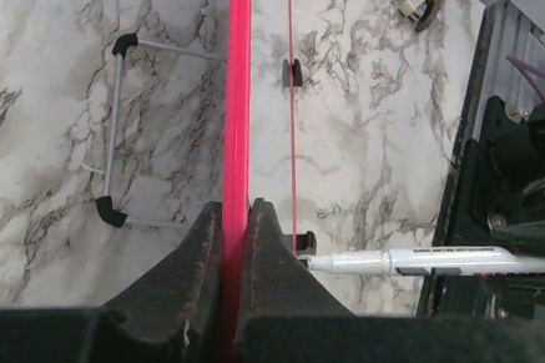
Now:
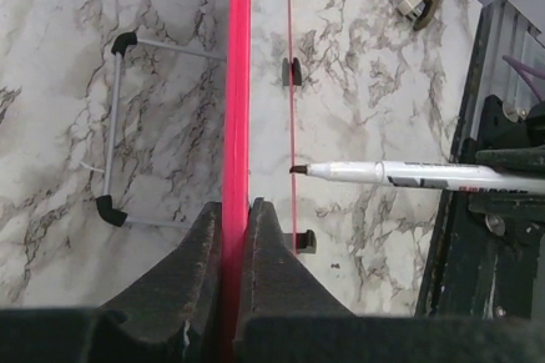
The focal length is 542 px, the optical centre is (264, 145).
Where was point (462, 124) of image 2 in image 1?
[464, 125]
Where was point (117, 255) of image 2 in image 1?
[117, 255]
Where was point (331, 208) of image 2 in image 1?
[331, 210]
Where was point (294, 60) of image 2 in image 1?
[295, 61]
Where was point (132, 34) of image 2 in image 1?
[133, 35]
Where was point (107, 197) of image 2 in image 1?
[107, 198]
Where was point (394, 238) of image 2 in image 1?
[395, 240]
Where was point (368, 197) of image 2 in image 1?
[369, 198]
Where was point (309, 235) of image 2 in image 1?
[310, 236]
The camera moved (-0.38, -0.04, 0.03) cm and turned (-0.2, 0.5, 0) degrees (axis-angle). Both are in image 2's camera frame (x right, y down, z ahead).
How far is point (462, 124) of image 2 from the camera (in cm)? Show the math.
Same point in image 1: (464, 125)
Lens distortion: small
With the camera's turn undone = (464, 125) rotated by (0.2, -0.5, 0) degrees = (459, 123)
Disparity in x = 459 - 462 = -3 px, too small to triangulate
Depth ≈ 64.3 cm
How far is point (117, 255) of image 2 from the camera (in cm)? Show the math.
Same point in image 1: (117, 255)
Lens distortion: small
With the camera's turn undone = (117, 255) rotated by (0.2, -0.5, 0) degrees = (112, 253)
Disparity in x = 112 - 117 = -5 px, too small to triangulate
Depth ≈ 36.9 cm
